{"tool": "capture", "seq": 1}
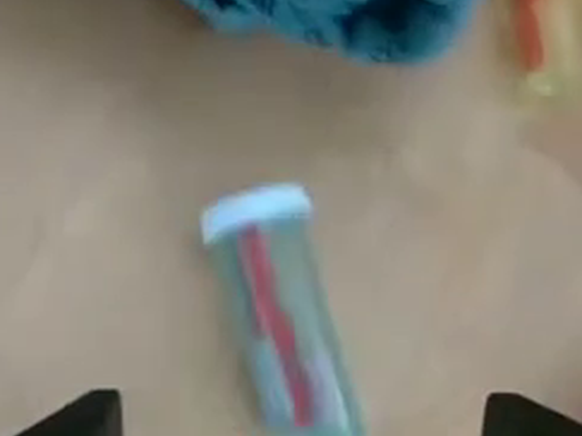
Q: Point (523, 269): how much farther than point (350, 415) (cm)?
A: About 4.9 centimetres.
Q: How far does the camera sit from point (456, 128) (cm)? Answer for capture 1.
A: About 26.4 centimetres.
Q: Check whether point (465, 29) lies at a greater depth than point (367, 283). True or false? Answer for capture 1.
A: True.
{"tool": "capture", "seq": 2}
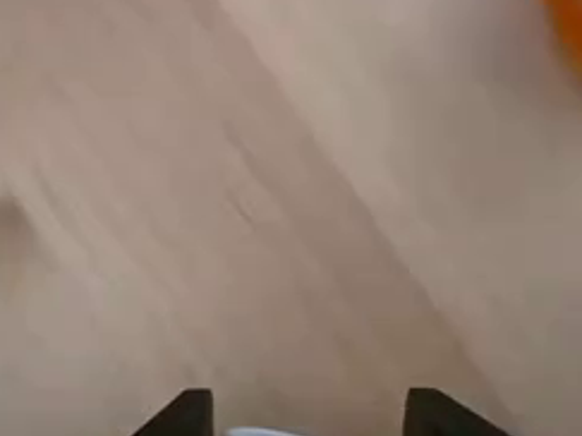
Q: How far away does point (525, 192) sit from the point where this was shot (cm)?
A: About 13.7 centimetres.
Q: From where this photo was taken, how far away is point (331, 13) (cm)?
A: About 14.8 centimetres.
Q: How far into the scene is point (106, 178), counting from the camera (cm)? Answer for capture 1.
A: About 21.1 centimetres.
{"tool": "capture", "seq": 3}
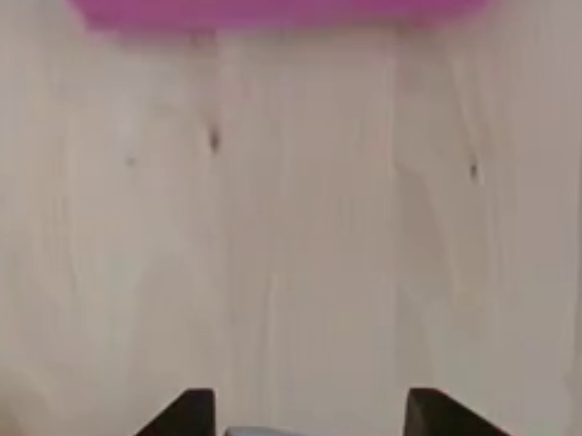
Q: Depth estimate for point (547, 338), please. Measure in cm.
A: About 23.6 centimetres.
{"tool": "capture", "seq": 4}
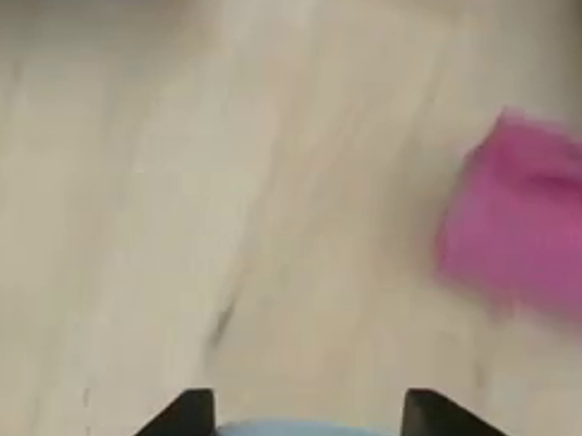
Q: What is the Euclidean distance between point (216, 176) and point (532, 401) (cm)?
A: About 13.9 centimetres.
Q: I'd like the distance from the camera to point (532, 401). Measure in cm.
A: About 27.9 centimetres.
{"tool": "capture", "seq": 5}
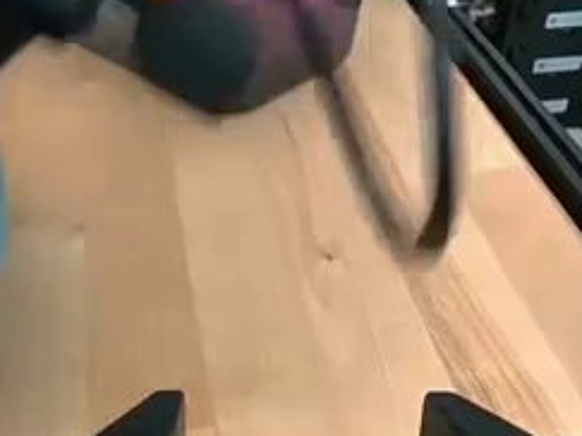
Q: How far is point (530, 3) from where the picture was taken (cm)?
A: About 84.8 centimetres.
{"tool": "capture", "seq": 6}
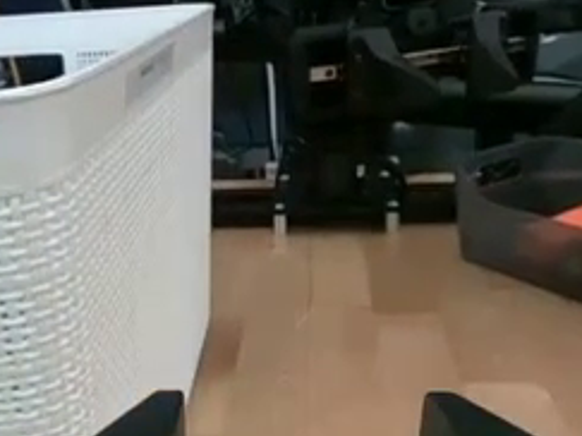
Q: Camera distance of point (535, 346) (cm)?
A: About 55.4 centimetres.
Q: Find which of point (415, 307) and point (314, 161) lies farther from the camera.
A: Point (314, 161).
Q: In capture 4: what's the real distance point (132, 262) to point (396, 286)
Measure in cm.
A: About 9.5 centimetres.
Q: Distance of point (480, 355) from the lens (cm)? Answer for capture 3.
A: About 23.6 centimetres.
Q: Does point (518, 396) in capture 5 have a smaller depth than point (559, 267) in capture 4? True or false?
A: False.
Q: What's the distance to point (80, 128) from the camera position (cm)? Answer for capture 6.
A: About 22.0 centimetres.
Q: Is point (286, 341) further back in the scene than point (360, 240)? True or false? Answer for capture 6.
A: False.
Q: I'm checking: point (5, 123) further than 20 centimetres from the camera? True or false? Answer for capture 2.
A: False.
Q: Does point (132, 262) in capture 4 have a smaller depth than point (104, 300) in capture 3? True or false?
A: False.
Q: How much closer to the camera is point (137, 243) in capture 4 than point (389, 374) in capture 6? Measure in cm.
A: 24.3 centimetres.
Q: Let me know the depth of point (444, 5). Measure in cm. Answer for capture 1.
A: About 18.7 centimetres.
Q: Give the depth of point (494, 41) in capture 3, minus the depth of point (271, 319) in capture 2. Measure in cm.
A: 9.2 centimetres.
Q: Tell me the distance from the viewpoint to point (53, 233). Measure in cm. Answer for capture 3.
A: About 23.0 centimetres.
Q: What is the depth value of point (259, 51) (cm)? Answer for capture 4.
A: About 29.1 centimetres.
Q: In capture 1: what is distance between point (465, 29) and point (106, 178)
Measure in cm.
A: About 13.9 centimetres.
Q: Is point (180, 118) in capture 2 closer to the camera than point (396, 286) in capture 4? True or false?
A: True.
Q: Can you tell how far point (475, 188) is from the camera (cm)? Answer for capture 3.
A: About 23.1 centimetres.
